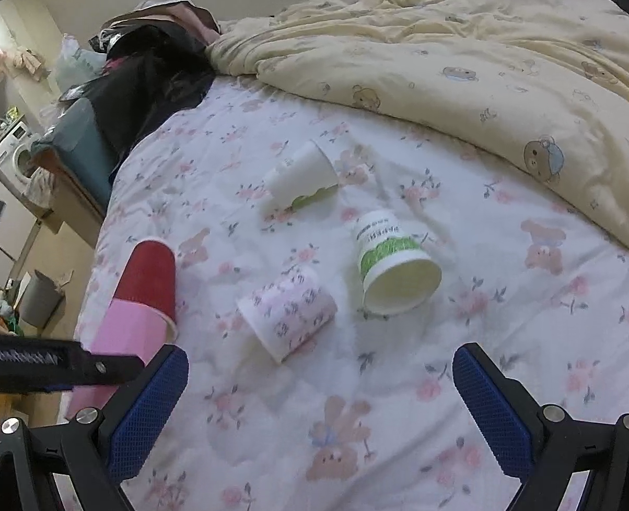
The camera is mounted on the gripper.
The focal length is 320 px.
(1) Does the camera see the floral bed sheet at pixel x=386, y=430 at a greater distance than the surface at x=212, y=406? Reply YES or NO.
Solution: NO.
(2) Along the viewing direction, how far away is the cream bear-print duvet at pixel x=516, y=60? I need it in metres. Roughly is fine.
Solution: 0.37 m.
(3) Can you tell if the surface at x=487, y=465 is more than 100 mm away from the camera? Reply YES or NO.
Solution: YES.
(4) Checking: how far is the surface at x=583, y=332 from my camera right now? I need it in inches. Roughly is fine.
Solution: 8 in.
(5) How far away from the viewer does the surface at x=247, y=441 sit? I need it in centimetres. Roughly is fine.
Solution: 25 cm.
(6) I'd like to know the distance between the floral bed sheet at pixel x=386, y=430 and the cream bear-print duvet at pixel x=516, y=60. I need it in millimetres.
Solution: 549 mm.
